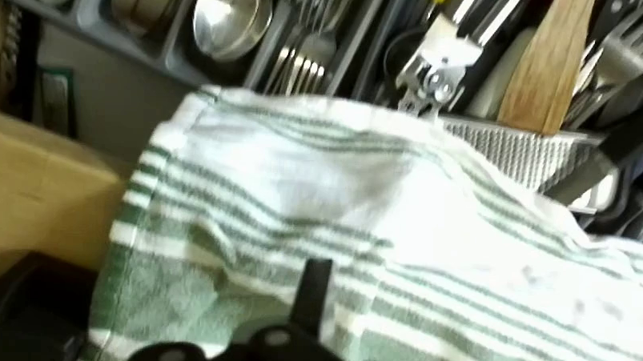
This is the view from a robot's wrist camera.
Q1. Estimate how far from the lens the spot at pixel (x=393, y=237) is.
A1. roughly 14.8 in

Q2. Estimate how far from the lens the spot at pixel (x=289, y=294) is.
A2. roughly 13.2 in

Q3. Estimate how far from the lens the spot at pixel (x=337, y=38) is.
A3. roughly 18.4 in

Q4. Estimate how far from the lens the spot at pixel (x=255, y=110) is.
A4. roughly 17.2 in

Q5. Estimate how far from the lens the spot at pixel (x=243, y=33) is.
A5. roughly 18.1 in

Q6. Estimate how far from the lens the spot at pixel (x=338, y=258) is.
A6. roughly 13.9 in

